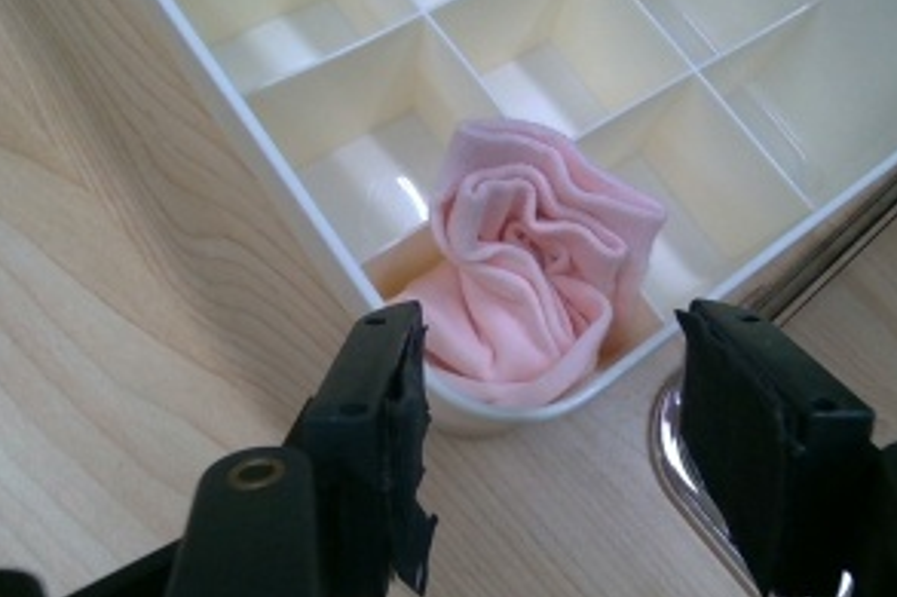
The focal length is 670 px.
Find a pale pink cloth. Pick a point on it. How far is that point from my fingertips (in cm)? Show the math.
Where the fingertips would meet: at (550, 344), depth ≈ 11.2 cm
Pale pink cloth: at (546, 228), depth ≈ 17.2 cm
Ahead = object depth − fingertip depth = 17.2 − 11.2 = 6.0 cm
Right of the fingertips ≈ 0.4 cm
Down from the fingertips ≈ -2.7 cm
Straight-line distance = √(ahead² + right² + down²) = √(6.0² + 0.4² + (-2.7)²) = 6.6 cm
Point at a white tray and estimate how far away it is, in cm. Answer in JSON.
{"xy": [748, 68], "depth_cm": 24.2}
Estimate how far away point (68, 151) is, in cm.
21.6
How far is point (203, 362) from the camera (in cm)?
20.3
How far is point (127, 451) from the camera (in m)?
0.191
